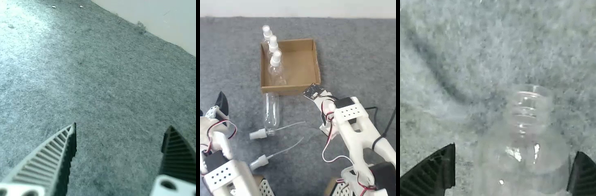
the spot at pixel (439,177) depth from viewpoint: 11 cm
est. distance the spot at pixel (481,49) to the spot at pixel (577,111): 6 cm
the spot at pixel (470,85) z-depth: 13 cm
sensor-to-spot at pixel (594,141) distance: 15 cm
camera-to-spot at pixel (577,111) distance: 14 cm
